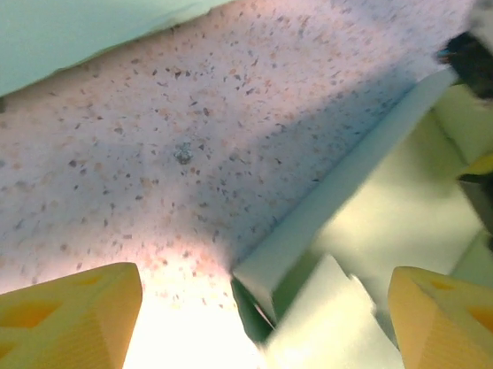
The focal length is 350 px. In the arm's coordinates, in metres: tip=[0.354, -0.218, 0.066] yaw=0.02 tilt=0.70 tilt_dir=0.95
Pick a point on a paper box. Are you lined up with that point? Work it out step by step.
Paper box: at (390, 209)
Spot straight below the gripper: (207, 247)
Offset right in the picture ~ 0.099 m
Offset up in the picture ~ 0.012 m
Picture right, in the arm's axes = (cos(yaw), sin(yaw)) = (cos(0.02), sin(0.02)) = (1.000, 0.020)
Picture up, in the arm's axes = (-sin(yaw), cos(yaw)) = (-0.020, 1.000)
Move = offset right * picture right + offset up * picture up = 0.099 * (1.000, 0.020) + 0.012 * (-0.020, 1.000) = (0.099, 0.014) m
New position = tip + move = (0.354, -0.218) + (0.099, 0.014) = (0.453, -0.204) m
Distance to move = sqrt(0.099**2 + 0.014**2) = 0.100 m
Lined up (within 0.02 m)? 0.100 >= 0.02, so no
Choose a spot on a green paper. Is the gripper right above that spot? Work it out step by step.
Green paper: at (58, 3)
Spot straight below the gripper: (207, 247)
Offset right in the picture ~ -0.056 m
Offset up in the picture ~ 0.089 m
Picture right, in the arm's axes = (cos(yaw), sin(yaw)) = (cos(0.02), sin(0.02)) = (1.000, 0.020)
Picture up, in the arm's axes = (-sin(yaw), cos(yaw)) = (-0.020, 1.000)
Move = offset right * picture right + offset up * picture up = -0.056 * (1.000, 0.020) + 0.089 * (-0.020, 1.000) = (-0.058, 0.088) m
New position = tip + move = (0.354, -0.218) + (-0.058, 0.088) = (0.296, -0.130) m
Distance to move = sqrt((-0.058)**2 + 0.088**2) = 0.105 m
Lined up (within 0.02 m)? 0.105 >= 0.02, so no
